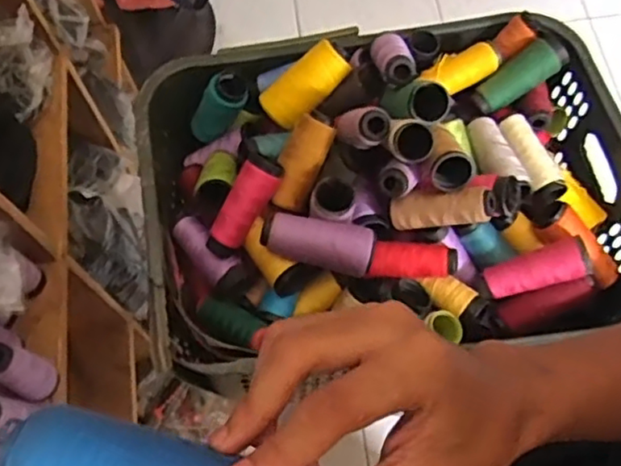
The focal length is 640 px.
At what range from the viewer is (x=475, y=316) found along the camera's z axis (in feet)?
2.306

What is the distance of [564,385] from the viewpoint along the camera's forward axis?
0.294m

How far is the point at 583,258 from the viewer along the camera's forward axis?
26.46 inches

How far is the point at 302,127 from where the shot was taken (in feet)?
2.260

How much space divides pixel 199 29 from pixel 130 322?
932 mm

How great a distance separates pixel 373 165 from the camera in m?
0.724

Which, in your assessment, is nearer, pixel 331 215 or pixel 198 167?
pixel 331 215

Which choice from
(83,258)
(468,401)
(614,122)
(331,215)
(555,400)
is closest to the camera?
(468,401)

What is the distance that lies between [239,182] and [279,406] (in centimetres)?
46.0

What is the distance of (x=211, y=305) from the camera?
2.357ft

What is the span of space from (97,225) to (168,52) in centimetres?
71.2

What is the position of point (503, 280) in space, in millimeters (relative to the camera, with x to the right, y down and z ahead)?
(209, 51, 694)

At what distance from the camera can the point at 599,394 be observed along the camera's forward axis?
0.993 feet

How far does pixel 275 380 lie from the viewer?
0.752 feet

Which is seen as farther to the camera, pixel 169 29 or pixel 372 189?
pixel 169 29

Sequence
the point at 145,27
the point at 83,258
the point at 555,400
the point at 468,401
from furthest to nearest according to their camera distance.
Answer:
1. the point at 145,27
2. the point at 83,258
3. the point at 555,400
4. the point at 468,401

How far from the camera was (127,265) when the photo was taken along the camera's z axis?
1.066 m

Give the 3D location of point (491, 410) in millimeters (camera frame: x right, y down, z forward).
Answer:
(74, 72, 260)

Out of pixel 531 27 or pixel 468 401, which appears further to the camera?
pixel 531 27

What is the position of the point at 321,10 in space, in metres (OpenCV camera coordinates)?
(0.032, -0.655, 1.883)

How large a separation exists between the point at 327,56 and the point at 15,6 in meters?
0.427

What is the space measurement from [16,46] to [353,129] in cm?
46.9

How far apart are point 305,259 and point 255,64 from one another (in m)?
0.276
